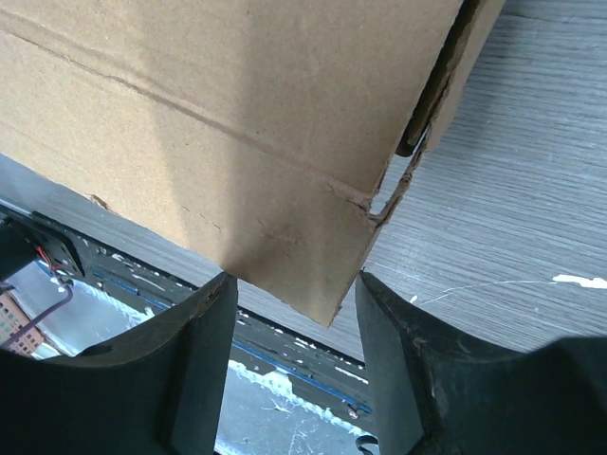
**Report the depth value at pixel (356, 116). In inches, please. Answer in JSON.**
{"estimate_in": 3.3}

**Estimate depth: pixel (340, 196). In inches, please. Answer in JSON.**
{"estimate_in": 3.8}

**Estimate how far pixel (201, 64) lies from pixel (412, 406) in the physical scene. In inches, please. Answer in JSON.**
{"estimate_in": 3.6}

